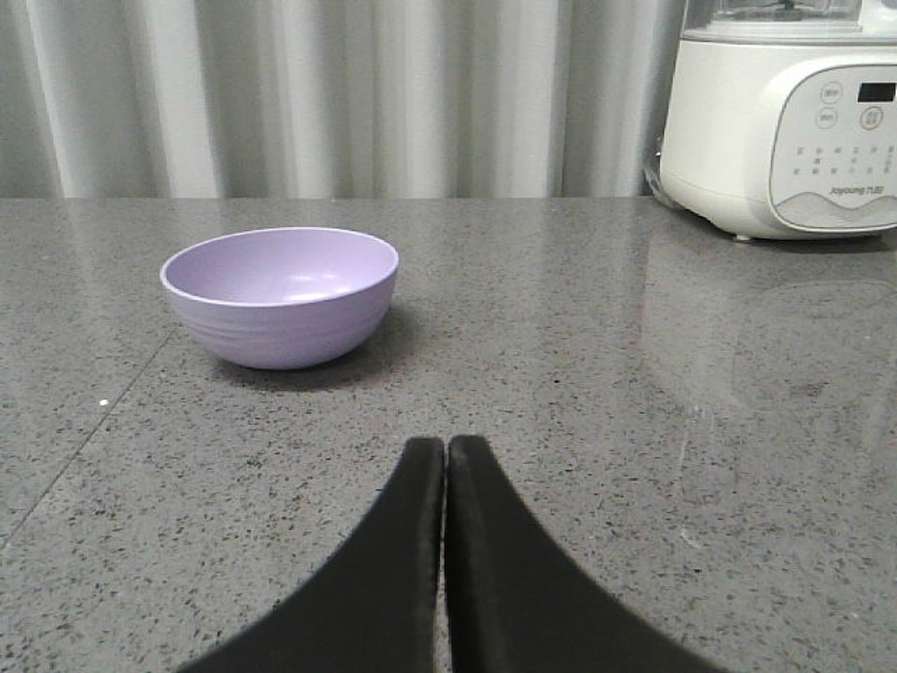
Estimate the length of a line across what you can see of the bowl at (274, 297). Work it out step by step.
Physical span ≈ 11.5 cm
Endpoints: (168, 297), (390, 297)
Span in the image = 390 - 168 = 222 px
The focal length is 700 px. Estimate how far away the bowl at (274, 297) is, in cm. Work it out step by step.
Depth = focal length * physical span / span in the image = 700 * 11.5 / 222 = 36.3 cm
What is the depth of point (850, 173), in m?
0.560
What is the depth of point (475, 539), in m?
0.084
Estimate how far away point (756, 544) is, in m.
0.274
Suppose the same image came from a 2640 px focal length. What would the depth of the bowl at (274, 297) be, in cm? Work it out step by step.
Depth = focal length * physical span / span in the image = 2640 * 11.5 / 222 = 136.8 cm
